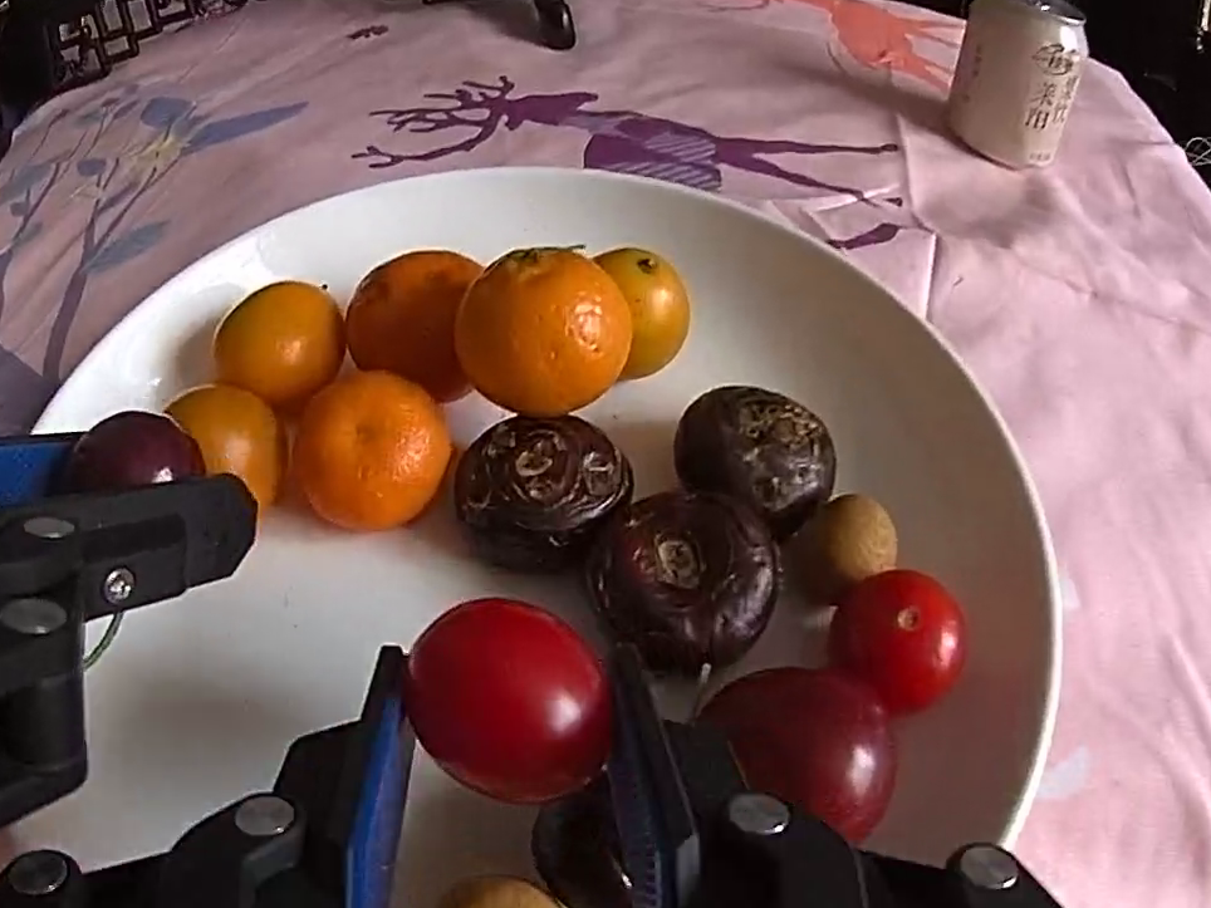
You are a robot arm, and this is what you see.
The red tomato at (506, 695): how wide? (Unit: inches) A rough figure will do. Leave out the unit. 1
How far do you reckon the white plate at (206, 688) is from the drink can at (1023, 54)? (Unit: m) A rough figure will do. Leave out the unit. 0.41
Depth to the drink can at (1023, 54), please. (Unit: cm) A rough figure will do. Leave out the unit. 26
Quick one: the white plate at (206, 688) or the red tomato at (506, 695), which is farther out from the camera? white plate
